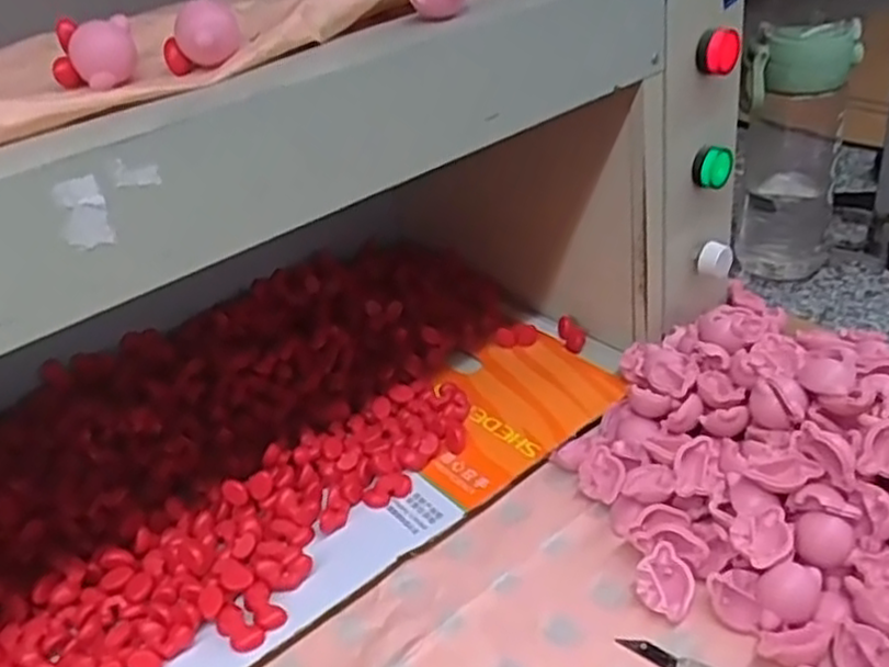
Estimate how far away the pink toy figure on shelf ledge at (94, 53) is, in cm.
36.2
